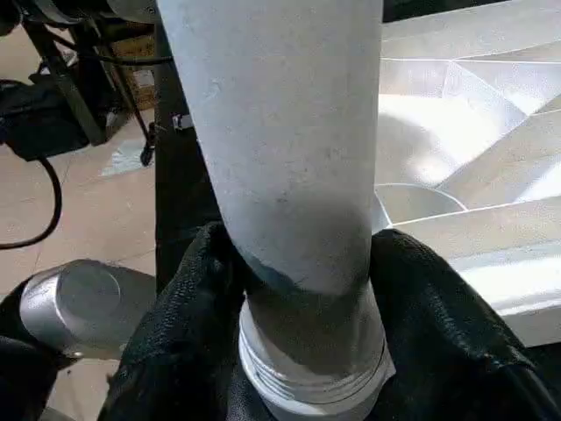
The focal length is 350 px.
Input: Tell me if point (323, 126) is farther away than point (167, 196). Answer yes or no.
Output: no
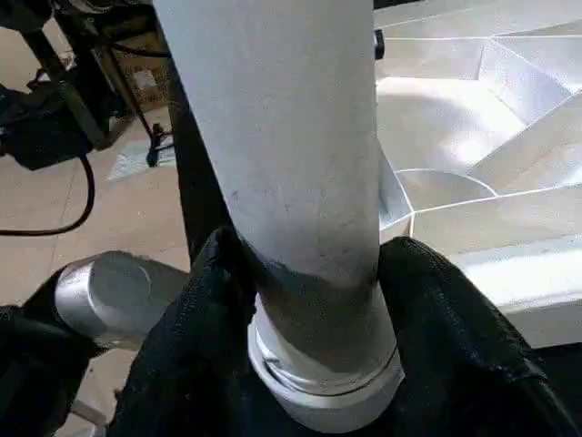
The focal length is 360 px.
Input: Tell me if point (82, 134) is farther away than point (218, 206). Answer yes or no.
Output: yes
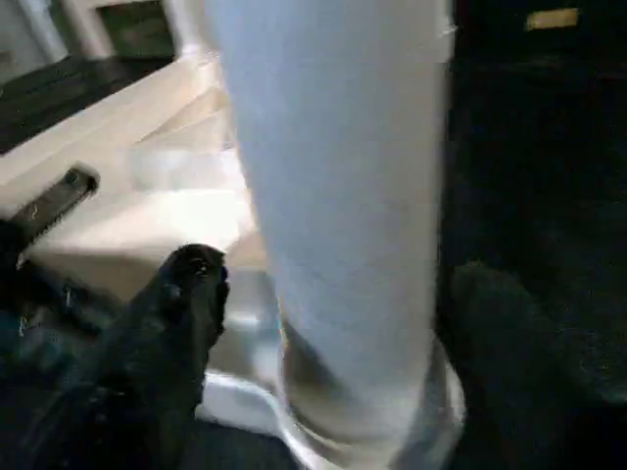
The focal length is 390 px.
Input: Tell me if point (603, 360) is farther away than point (544, 292). Answer yes or no.
Output: no
